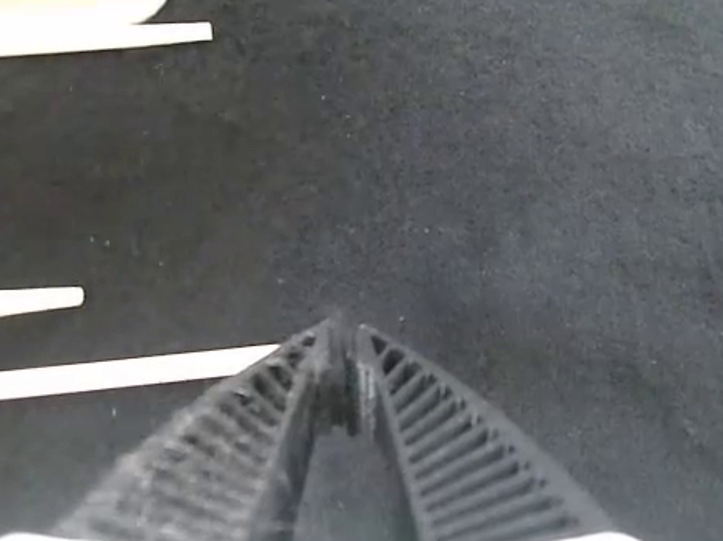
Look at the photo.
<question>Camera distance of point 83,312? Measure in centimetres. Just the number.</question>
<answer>16.3</answer>
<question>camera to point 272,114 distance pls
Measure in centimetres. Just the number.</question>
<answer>17.9</answer>
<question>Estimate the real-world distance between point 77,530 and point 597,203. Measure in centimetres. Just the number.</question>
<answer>13.9</answer>
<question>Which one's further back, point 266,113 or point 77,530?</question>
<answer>point 266,113</answer>
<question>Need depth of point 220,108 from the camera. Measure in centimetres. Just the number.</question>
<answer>17.9</answer>
